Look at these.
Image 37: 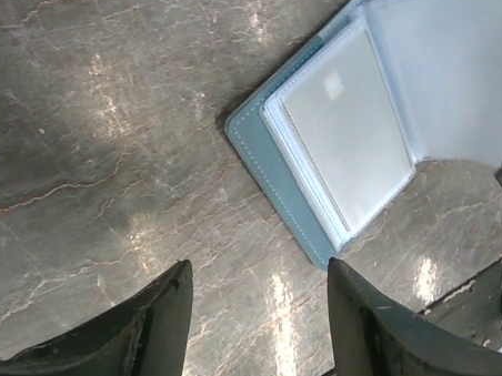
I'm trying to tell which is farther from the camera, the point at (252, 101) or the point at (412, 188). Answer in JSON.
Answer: {"estimate": "point at (412, 188)"}
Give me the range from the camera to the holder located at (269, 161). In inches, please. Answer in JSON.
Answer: {"estimate_in": 7.3}
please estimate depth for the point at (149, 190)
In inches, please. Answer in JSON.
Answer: {"estimate_in": 6.5}
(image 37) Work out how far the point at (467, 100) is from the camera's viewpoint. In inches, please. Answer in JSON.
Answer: {"estimate_in": 7.9}
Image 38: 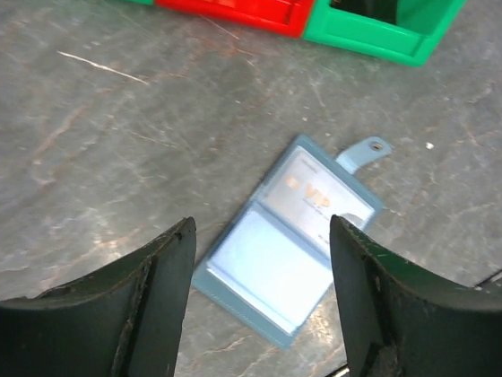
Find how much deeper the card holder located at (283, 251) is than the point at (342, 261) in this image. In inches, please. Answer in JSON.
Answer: {"estimate_in": 6.9}
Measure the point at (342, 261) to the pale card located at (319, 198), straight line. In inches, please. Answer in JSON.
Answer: {"estimate_in": 7.5}
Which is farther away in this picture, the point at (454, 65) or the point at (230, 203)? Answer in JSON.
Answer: {"estimate": "point at (454, 65)"}
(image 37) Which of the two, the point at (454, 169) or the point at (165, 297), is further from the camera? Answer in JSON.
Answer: {"estimate": "point at (454, 169)"}
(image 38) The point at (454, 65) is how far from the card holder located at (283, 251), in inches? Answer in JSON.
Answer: {"estimate_in": 10.6}
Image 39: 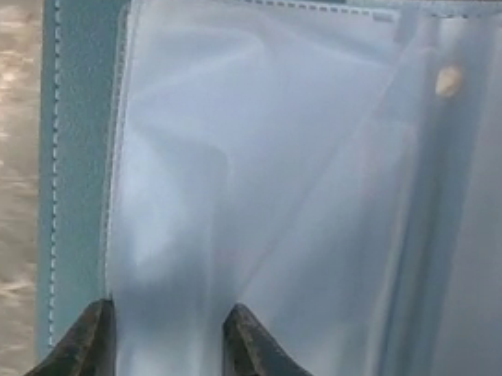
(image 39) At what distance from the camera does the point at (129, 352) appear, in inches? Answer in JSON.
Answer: {"estimate_in": 6.1}
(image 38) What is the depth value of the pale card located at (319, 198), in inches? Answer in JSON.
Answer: {"estimate_in": 12.1}
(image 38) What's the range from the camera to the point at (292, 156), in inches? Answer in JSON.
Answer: {"estimate_in": 12.0}
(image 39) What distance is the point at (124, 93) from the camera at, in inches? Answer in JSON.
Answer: {"estimate_in": 5.7}
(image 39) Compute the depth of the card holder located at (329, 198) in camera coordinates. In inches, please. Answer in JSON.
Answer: {"estimate_in": 5.9}
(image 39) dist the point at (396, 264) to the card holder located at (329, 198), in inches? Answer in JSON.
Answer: {"estimate_in": 0.8}
